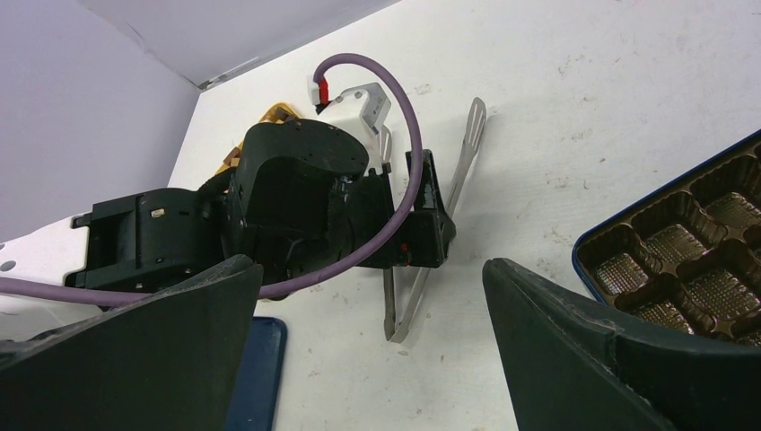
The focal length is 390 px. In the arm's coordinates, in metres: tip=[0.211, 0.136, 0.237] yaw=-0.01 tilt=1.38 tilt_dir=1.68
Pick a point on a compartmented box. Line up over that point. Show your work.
Compartmented box: at (695, 259)
Spot straight below the gripper: (524, 344)
Offset right in the image ≈ 0.130 m
Offset up in the image ≈ 0.038 m
Image right, in the arm's axes = (cos(yaw), sin(yaw)) = (cos(-0.01), sin(-0.01)) = (1.000, -0.010)
Image up, in the arm's axes = (-sin(yaw), cos(yaw)) = (0.010, 1.000)
Move = offset right × image right + offset up × image up = 0.130 × (1.000, -0.010) + 0.038 × (0.010, 1.000) = (0.130, 0.037) m
Target = tip + move = (0.211, 0.136) + (0.130, 0.037) = (0.341, 0.173) m
Distance to move = √(0.130² + 0.037²) = 0.135 m
Already lined up (within 0.02 m)? 0.135 ≥ 0.02, so no
